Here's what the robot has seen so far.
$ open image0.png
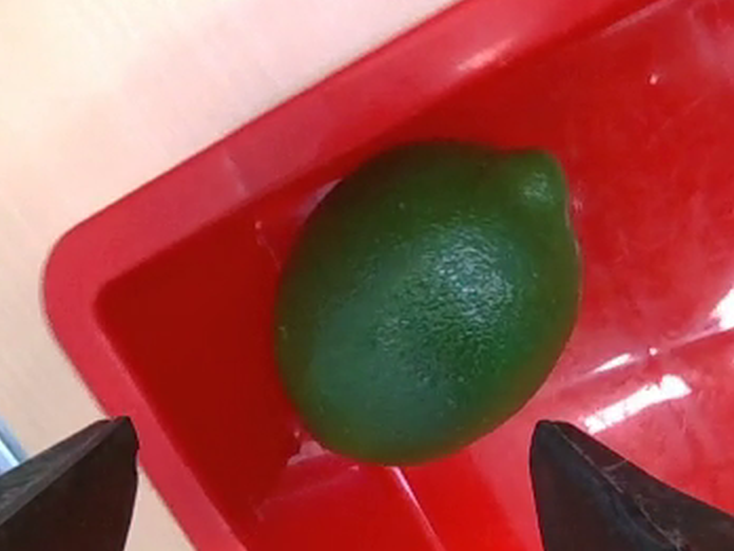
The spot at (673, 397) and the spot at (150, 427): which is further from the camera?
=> The spot at (673, 397).
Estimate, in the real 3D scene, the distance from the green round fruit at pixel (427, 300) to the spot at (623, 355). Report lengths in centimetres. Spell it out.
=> Eight centimetres.
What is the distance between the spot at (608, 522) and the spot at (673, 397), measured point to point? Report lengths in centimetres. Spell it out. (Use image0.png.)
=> Thirteen centimetres.
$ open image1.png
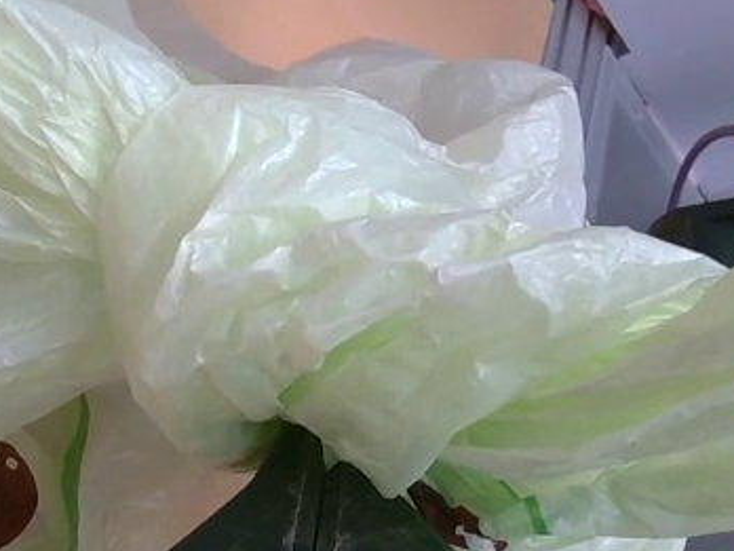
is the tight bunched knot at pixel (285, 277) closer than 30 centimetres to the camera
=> Yes.
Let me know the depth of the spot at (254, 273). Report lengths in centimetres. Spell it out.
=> Twelve centimetres.
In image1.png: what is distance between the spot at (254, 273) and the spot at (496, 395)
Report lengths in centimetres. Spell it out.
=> Four centimetres.
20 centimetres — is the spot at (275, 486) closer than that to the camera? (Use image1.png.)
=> Yes.
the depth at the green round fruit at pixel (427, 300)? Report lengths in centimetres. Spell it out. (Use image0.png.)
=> Seventeen centimetres.
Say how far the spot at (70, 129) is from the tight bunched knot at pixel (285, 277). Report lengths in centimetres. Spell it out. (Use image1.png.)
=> Four centimetres.
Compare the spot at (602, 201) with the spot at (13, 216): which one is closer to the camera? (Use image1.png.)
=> The spot at (13, 216).
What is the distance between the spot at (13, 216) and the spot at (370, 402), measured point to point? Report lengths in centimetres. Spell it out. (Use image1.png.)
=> Seven centimetres.
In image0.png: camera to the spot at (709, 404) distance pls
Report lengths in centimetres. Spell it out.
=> Twenty-two centimetres.
